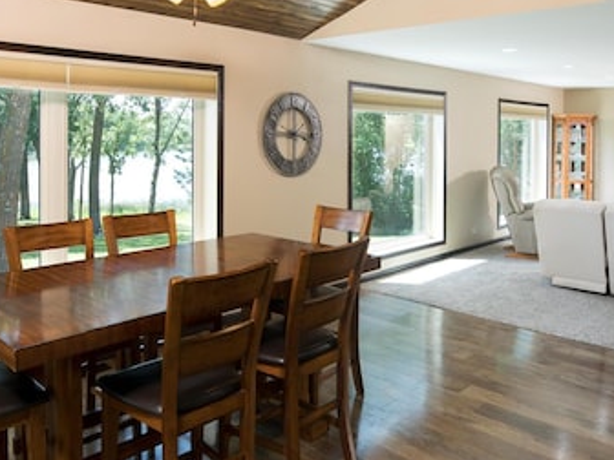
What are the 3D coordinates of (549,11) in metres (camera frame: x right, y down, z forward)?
(1.61, -1.44, 4.18)

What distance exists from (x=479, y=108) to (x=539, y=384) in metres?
5.00

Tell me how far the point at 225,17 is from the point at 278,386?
284 cm

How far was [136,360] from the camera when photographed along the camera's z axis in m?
3.20

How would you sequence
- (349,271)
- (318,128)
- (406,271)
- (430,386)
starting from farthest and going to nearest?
(406,271) > (318,128) > (430,386) > (349,271)

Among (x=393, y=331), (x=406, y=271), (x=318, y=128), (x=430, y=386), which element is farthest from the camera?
(x=406, y=271)

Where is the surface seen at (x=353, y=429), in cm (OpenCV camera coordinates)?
(23, 100, 315)

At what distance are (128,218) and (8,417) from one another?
5.42 feet

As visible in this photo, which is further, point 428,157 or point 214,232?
point 428,157

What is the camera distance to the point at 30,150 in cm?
396

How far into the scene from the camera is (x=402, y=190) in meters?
7.30

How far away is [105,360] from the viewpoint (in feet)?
10.7

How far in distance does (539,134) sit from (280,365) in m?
8.53

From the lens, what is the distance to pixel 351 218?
377 centimetres

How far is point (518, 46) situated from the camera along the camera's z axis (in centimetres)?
560

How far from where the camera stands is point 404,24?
477cm

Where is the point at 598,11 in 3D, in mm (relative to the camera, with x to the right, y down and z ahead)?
(1937, -1448, 4186)

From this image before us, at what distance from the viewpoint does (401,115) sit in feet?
23.2

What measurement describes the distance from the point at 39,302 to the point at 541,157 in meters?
9.00

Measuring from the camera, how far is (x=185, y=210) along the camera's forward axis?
16.3ft

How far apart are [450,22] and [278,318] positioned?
8.34 feet

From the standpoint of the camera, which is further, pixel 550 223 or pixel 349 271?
pixel 550 223

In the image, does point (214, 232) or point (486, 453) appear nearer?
point (486, 453)
